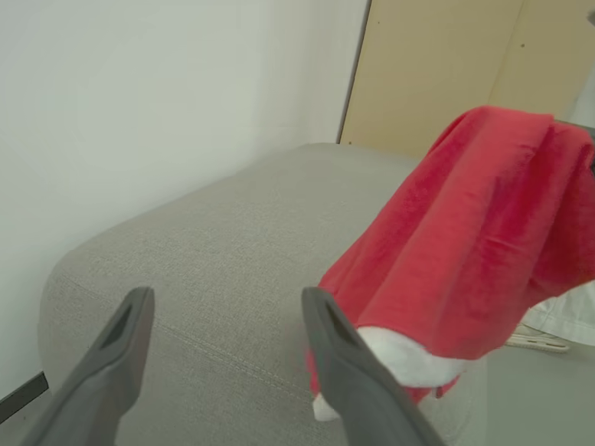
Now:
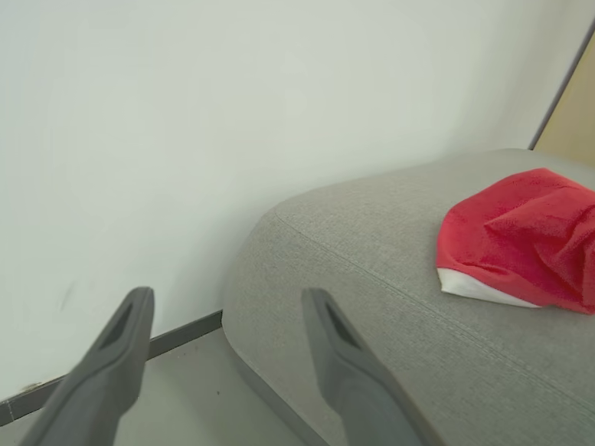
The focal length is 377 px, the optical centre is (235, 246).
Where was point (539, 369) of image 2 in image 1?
[273, 370]
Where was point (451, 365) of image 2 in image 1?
[212, 383]
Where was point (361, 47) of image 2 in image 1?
[127, 86]
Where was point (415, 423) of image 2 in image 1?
on the gripper
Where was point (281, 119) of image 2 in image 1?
[58, 168]
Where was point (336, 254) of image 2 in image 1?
[111, 301]
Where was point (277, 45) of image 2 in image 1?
[27, 101]
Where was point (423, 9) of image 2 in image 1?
[183, 42]
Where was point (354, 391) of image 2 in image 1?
on the gripper
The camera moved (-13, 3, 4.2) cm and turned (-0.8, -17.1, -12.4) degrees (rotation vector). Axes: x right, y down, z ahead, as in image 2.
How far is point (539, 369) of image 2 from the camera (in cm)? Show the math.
In image 1: (273, 370)
Lens distortion: too large to triangulate
Depth ≈ 29.0 cm
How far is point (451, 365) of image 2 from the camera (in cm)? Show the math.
In image 1: (212, 383)
Lens distortion: small
With the camera's turn undone = (212, 383) rotated by (0.8, 17.1, 12.4) degrees = (296, 383)
Parallax in x = 296 - 451 = -155 px
Pixels from centre = 296 - 235 = 61 px
Depth = (focal length · move right - pixels from centre · move ahead) / parallax = (377 · (-13) - 61 · 4.2) / (-155) = (-4901 - 256.2) / (-155) = -5157.2 / (-155) = 33.3 cm
